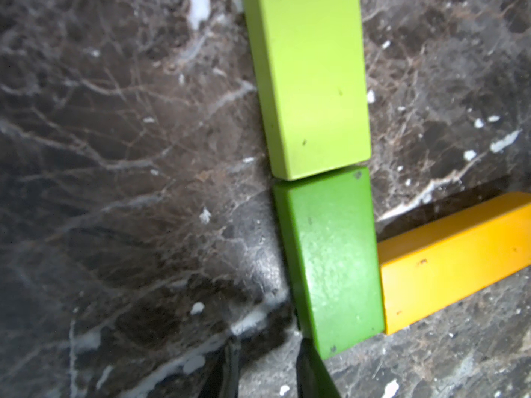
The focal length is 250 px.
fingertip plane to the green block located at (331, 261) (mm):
6
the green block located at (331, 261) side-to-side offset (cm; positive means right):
2.3
